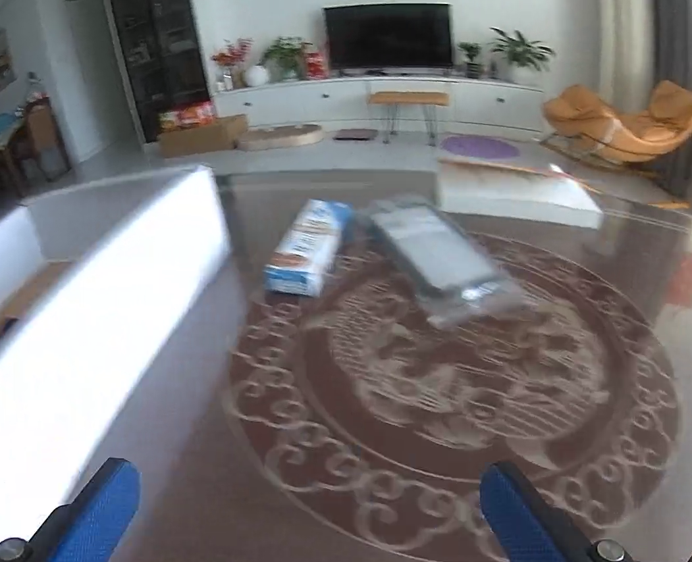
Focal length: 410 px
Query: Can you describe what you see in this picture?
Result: A gripper with two blue fingers is over a shiny brown table with an ornate circular design, holding a small carton, a plastic-wrapped item and white boxes, with a living room behind.
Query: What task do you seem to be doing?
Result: Probably picking up or packing tabletop items
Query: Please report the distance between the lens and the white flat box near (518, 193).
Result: Approximately 452 millimeters.
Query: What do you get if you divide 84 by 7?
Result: Dividing 84 by 7 gives 12.
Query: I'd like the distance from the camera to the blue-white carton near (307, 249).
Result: Approximately 359 millimeters.
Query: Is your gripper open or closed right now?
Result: Open
